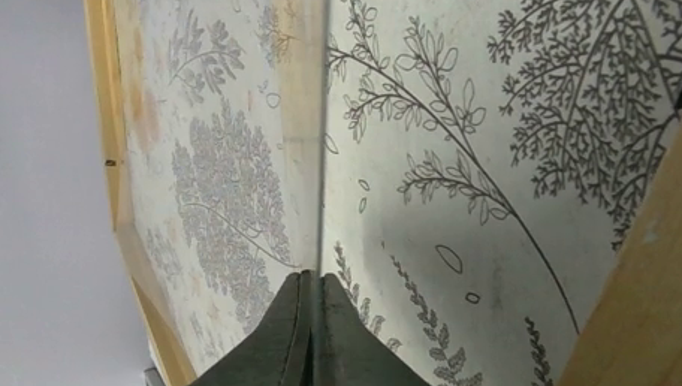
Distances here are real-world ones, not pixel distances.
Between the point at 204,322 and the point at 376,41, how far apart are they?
9.23 inches

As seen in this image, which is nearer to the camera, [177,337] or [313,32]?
[313,32]

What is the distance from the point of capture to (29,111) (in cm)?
51.3

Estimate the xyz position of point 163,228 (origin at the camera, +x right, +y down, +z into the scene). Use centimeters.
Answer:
(-10.8, 2.1, 39.0)

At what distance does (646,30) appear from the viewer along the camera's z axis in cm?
8.2

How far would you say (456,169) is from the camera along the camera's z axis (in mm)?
122

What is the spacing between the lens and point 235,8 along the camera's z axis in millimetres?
209

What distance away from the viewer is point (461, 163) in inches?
4.74

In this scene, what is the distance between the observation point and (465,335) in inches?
5.07

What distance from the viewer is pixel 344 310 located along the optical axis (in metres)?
0.12

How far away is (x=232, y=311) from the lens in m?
0.28

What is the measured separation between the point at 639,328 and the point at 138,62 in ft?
1.08

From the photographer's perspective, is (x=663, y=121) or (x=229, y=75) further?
(x=229, y=75)

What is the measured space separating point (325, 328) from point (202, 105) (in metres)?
0.18

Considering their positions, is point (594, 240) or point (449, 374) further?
point (449, 374)

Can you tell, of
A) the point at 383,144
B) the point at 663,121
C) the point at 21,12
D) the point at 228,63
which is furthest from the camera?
the point at 21,12

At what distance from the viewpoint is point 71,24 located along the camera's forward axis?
51.2cm

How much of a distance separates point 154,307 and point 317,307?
0.35 m

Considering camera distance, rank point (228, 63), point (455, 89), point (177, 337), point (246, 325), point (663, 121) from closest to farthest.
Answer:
point (663, 121)
point (455, 89)
point (228, 63)
point (246, 325)
point (177, 337)

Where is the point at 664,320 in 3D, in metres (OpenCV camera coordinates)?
(0.041, 0.016, 0.083)

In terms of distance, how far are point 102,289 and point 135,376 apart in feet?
0.33

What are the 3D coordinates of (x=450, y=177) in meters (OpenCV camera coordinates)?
(0.021, -0.003, 0.124)

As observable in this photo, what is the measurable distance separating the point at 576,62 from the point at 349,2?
0.07m
